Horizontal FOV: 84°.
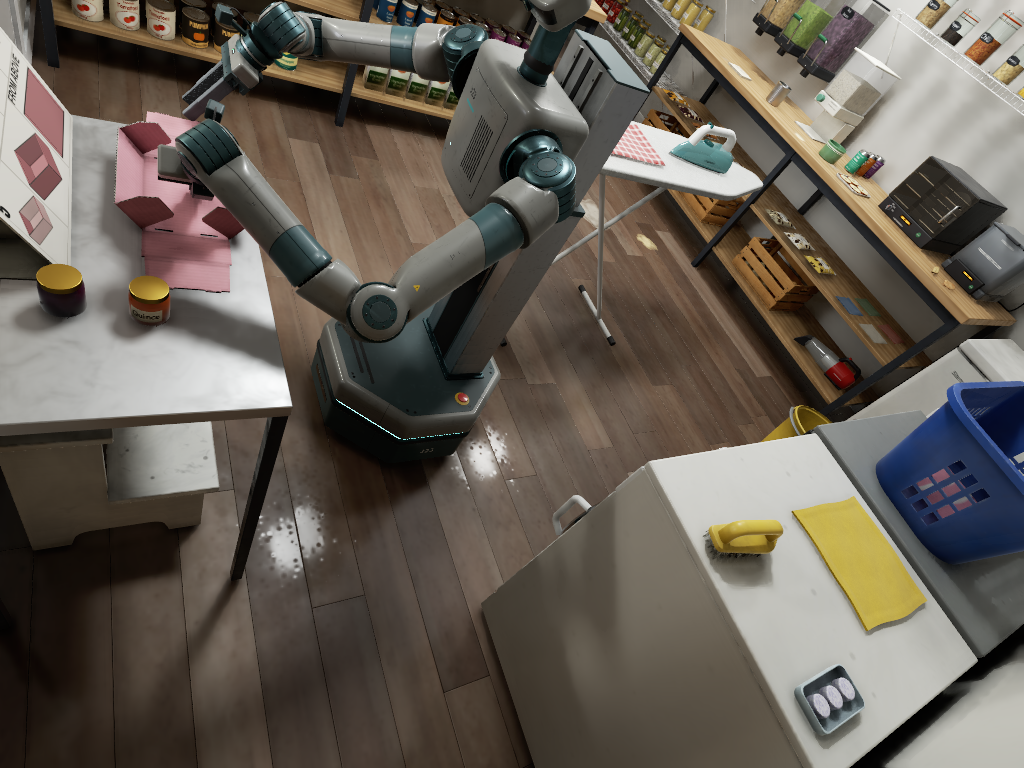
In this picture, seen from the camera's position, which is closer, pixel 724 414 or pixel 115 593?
pixel 115 593

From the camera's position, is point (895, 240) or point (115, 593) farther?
point (895, 240)

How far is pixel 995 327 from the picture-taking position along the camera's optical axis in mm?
2813

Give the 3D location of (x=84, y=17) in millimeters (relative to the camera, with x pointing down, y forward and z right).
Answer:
(-1413, 2198, -1648)

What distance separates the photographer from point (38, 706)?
1.145 m

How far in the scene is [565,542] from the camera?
1317mm

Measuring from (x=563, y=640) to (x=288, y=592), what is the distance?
0.713 m

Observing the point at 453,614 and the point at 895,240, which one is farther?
the point at 895,240

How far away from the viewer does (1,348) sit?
0.768m

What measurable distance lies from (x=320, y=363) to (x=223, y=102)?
63.24 inches

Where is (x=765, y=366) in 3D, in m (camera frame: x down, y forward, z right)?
(-0.101, 3.291, 1.464)

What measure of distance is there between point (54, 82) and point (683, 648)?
288.0cm

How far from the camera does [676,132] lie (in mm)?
4165

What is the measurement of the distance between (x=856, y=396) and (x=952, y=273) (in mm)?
773

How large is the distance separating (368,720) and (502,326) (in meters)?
1.077

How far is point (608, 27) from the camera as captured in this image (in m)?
5.015

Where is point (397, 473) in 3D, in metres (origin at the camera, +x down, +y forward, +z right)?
(0.286, 1.819, -0.366)

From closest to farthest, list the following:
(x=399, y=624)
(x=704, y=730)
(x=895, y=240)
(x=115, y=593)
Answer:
(x=704, y=730) < (x=115, y=593) < (x=399, y=624) < (x=895, y=240)

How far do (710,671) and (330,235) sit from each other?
2068 mm

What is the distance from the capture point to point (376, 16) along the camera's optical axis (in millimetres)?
2597

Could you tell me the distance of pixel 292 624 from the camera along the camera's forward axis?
4.695 feet

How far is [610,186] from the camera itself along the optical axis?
3.849m

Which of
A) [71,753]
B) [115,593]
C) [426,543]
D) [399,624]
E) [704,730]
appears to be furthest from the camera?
[426,543]
